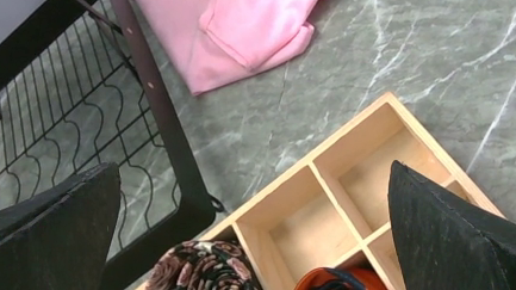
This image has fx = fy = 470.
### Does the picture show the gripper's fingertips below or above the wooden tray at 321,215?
above

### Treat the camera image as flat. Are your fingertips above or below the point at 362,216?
above

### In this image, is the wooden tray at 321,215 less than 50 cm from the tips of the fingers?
yes

